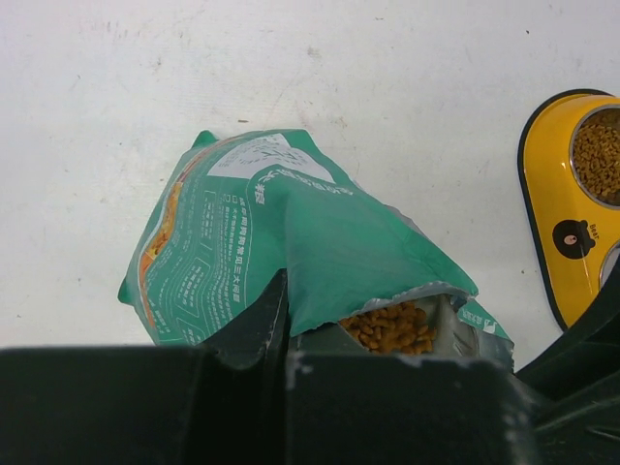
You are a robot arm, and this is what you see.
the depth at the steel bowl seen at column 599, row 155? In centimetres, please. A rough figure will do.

about 52 centimetres

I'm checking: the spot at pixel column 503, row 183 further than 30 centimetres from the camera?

yes

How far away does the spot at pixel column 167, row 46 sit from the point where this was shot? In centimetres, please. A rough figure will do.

about 47 centimetres

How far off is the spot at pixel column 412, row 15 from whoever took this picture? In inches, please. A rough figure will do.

about 20 inches

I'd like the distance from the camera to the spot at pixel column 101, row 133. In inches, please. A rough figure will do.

about 18 inches

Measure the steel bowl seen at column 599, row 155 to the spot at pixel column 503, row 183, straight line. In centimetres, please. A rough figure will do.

about 14 centimetres

